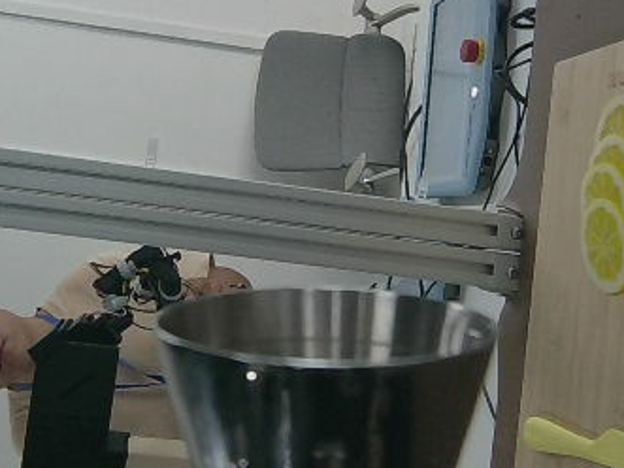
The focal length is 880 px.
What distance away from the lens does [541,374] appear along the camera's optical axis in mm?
649

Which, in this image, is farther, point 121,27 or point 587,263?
point 121,27

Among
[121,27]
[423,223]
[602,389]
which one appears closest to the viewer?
[602,389]

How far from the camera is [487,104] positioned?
3.478 feet

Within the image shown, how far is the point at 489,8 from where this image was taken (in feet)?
3.522

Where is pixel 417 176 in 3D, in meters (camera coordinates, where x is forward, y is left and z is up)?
(1.281, -0.152, 0.084)

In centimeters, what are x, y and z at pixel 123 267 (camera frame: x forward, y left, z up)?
(135.5, 29.3, -5.2)

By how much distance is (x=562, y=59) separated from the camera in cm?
70.3

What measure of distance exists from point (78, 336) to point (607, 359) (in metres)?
0.903

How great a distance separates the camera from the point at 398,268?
72.0 centimetres

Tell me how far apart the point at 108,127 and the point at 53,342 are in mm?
1412

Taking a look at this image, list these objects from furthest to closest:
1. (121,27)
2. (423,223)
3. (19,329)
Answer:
(121,27) → (19,329) → (423,223)

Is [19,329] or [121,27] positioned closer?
[19,329]

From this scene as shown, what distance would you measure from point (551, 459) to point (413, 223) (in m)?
0.203

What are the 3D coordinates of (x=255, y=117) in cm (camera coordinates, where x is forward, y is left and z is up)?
(252.9, 16.4, 33.7)

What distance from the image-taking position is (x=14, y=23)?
2.522 m

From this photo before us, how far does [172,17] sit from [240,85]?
0.293 metres

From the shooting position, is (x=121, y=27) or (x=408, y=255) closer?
(x=408, y=255)

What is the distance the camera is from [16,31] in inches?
99.28

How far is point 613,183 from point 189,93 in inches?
86.01

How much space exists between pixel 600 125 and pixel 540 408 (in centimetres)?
20.4

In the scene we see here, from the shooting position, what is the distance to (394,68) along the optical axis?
2533 millimetres

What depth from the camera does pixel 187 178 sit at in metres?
0.683
